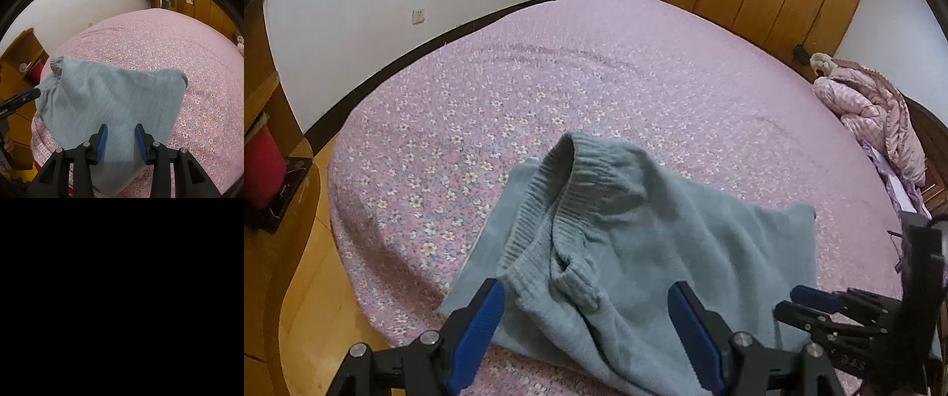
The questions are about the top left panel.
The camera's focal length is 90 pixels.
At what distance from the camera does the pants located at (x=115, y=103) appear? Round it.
I'd estimate 0.11 m.
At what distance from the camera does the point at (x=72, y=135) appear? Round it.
I'd estimate 0.11 m.
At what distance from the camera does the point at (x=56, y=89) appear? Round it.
I'd estimate 0.15 m.
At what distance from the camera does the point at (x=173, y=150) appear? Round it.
I'd estimate 0.06 m.
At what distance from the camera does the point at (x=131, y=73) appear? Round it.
I'd estimate 0.13 m.
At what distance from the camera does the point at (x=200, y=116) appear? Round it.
I'd estimate 0.11 m.
